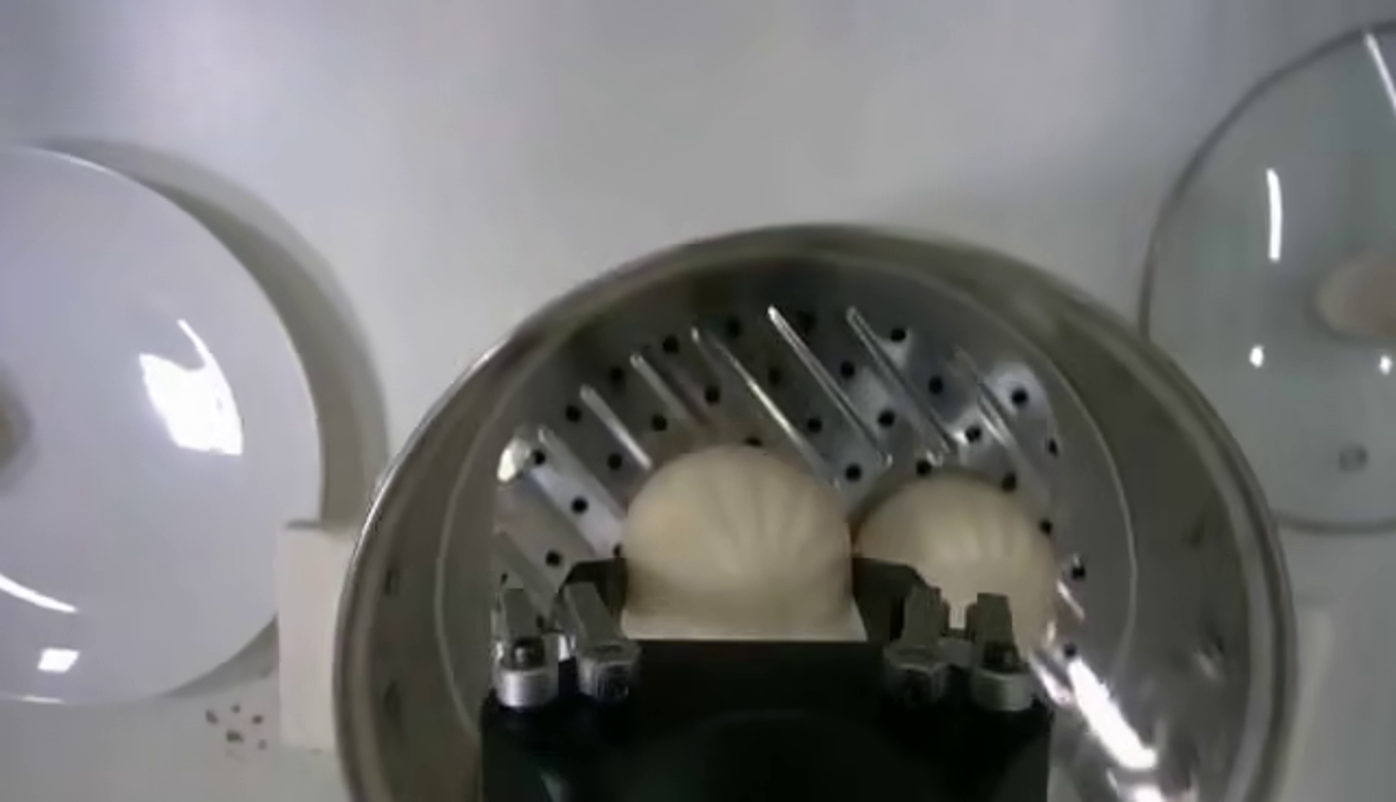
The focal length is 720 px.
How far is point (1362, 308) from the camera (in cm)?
38.7
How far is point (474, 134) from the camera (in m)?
0.40
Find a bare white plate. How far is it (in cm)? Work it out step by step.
Pixel: (158, 410)
Endpoints: (161, 197), (161, 691)
Apparent size = 691 - 197 = 494 px
True size ~ 29.5 cm
Distance = focal length * true size / apparent size = 720 * 29.5 / 494 = 43.0 cm
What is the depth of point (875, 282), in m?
0.27
